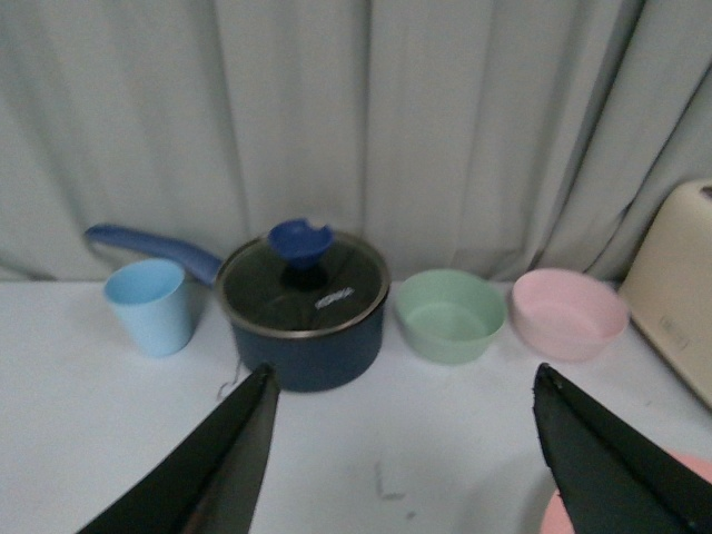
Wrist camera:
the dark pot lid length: 16.9 centimetres
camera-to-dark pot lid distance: 41.0 centimetres
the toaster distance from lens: 46.1 centimetres
